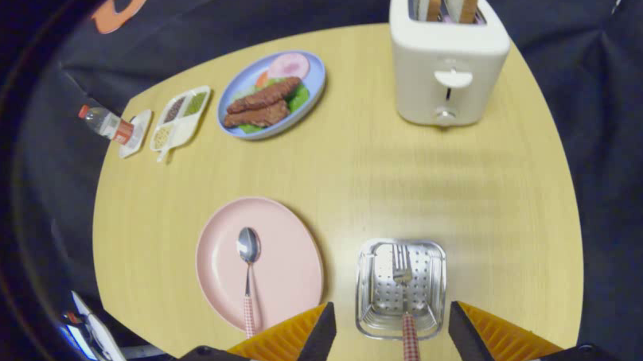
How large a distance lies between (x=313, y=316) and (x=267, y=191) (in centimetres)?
27.1

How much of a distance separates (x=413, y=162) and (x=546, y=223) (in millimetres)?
208

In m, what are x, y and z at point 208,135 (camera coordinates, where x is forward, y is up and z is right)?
(0.458, 0.100, -0.228)

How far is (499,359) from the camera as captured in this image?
2.15 inches

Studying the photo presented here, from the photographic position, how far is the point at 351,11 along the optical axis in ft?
1.62

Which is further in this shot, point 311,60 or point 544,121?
point 311,60

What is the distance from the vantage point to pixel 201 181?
42.2 centimetres

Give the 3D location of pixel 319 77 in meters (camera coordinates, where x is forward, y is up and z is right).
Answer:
(0.404, 0.198, -0.015)

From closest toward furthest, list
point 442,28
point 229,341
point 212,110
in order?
point 442,28
point 229,341
point 212,110

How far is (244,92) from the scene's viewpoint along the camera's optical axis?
44.3 cm

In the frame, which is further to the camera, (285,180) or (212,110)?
(212,110)

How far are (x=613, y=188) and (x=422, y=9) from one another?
636 mm

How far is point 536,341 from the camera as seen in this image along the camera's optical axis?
5.6cm

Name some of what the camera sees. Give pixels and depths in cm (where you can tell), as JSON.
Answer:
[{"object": "small divided dish", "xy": [181, 118]}, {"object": "table", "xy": [504, 178], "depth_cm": 27.4}, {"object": "white toaster", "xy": [448, 65], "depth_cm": 20.6}, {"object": "small bottle", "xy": [106, 123]}, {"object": "wire cutlery holder", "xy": [400, 289]}, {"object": "pink plate", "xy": [281, 297], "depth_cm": 30.4}]

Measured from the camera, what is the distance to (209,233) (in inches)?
13.85

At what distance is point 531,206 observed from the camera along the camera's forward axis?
247mm

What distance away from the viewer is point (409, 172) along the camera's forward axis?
1.055ft

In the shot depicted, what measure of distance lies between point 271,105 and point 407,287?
13.90 inches
